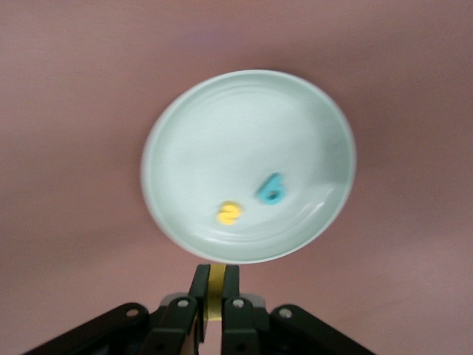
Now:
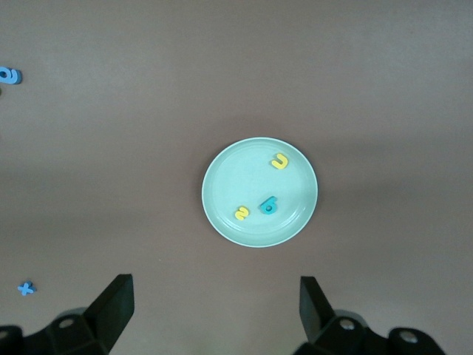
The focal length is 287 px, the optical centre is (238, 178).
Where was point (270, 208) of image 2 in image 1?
[275, 194]
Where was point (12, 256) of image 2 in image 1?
out of view
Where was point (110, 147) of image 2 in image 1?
out of view
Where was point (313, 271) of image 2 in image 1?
[359, 264]
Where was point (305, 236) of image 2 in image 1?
[340, 220]
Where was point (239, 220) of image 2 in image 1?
[227, 225]
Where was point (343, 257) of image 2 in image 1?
[402, 234]
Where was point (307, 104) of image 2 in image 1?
out of view
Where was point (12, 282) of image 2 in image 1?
out of view
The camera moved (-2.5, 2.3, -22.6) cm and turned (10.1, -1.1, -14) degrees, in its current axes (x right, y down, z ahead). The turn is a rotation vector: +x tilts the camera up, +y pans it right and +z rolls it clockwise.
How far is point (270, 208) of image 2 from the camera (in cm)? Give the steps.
Same point in image 1: (275, 194)
Lens distortion: small
Corrected for the turn = (275, 194) rotated by (-10.1, 1.1, 14) degrees = (270, 255)
Parallax in y = 255 - 208 = 47 px
Pixels from centre = 255 - 178 = 77 px
Depth = (focal length · move down - pixels from centre · move ahead) / parallax = (287 · 2.3 - 77 · (-22.6)) / 47 = (660.1 - (-1740.2)) / 47 = 2400.3 / 47 = 51.1 cm
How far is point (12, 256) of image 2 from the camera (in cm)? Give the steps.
Same point in image 1: out of view, so can't triangulate
Estimated depth ≈ 54.3 cm
